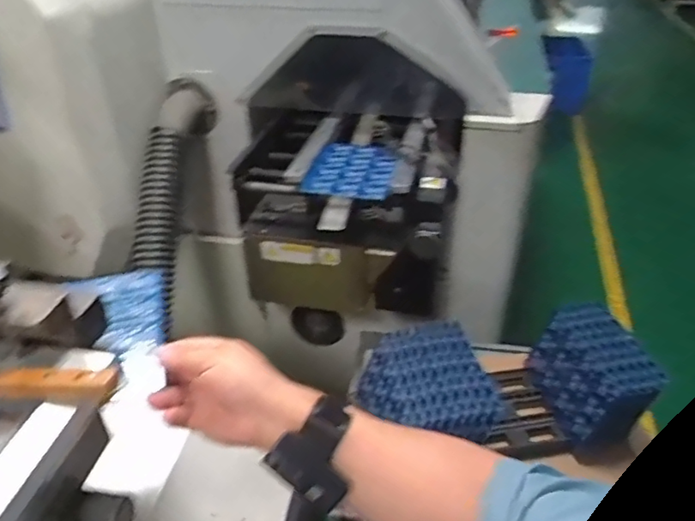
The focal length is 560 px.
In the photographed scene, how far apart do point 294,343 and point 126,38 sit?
2.590 feet

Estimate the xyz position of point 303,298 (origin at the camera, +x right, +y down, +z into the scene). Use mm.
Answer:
(-90, 78, 1143)

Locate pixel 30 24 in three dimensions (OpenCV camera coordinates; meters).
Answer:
(-0.492, -0.367, 0.872)

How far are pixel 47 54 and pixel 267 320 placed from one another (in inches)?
29.81

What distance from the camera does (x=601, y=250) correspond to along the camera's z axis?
2.16 meters

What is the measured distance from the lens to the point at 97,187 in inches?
41.15

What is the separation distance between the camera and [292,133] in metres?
1.21

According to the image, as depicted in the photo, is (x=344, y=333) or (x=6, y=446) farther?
(x=344, y=333)

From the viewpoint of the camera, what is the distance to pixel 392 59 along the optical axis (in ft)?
3.52

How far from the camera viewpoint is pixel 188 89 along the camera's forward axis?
1.11m

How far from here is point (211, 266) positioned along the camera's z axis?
4.438 ft

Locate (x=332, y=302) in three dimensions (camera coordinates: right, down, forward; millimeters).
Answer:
(-30, 84, 1131)

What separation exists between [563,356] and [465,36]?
560 mm

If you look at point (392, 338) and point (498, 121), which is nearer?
point (392, 338)

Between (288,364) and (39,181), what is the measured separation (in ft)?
2.39

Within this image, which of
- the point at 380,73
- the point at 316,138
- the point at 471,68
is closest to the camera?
the point at 471,68

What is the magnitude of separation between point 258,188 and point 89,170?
0.31 m

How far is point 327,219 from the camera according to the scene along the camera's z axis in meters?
0.93

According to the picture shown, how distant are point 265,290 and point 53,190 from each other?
0.44 m

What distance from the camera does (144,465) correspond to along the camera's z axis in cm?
80.5

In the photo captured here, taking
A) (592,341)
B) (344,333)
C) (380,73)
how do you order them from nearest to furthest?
(592,341) → (380,73) → (344,333)

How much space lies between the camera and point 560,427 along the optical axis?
90.1 centimetres
